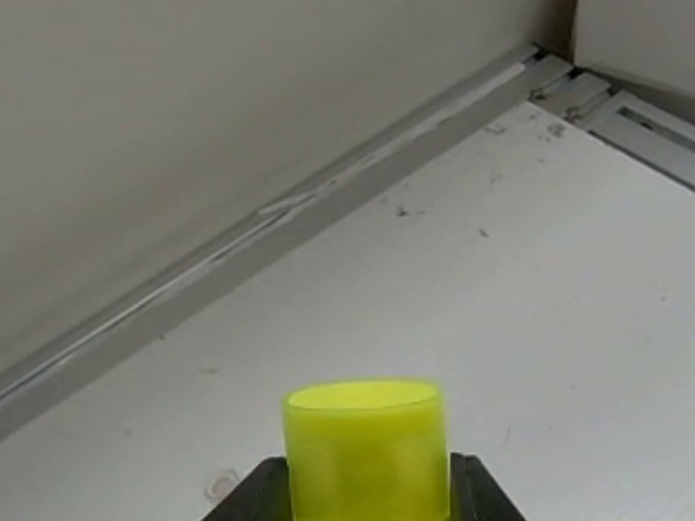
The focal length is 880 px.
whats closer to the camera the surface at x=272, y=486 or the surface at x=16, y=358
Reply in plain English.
Comparing how far the surface at x=272, y=486 and the surface at x=16, y=358 are from the camera, the nearer is the surface at x=272, y=486.
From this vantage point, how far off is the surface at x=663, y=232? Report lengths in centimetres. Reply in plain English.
The camera is separated from the surface at x=663, y=232 by 42.3cm.
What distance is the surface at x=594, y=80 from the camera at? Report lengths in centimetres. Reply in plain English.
Judging by eye, the surface at x=594, y=80 is 53.9cm from the camera.
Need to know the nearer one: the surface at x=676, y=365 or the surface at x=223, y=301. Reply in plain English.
When the surface at x=676, y=365 and the surface at x=223, y=301 are compared by distance to the camera, the closer is the surface at x=676, y=365.
